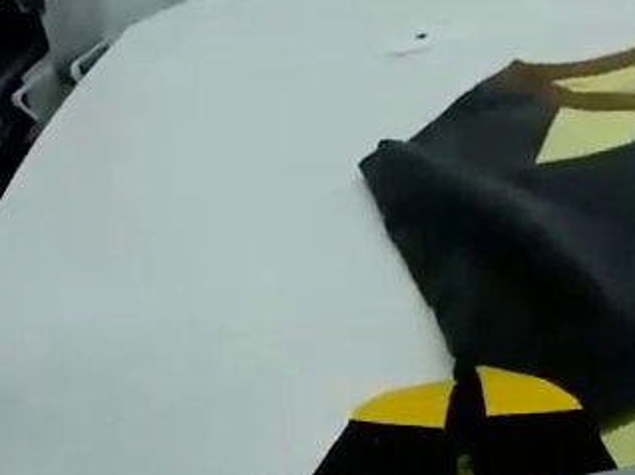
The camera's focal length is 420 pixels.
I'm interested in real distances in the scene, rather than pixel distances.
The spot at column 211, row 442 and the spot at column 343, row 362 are 6 centimetres apart.
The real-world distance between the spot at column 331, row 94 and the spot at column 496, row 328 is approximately 21 centimetres.
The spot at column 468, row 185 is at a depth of 15 centimetres.
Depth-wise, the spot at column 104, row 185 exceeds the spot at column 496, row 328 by 18 centimetres.
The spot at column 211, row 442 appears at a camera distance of 15 centimetres.
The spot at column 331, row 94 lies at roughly 29 centimetres from the camera.
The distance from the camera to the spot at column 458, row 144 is 20 centimetres.
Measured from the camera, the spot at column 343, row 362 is 15 centimetres away.
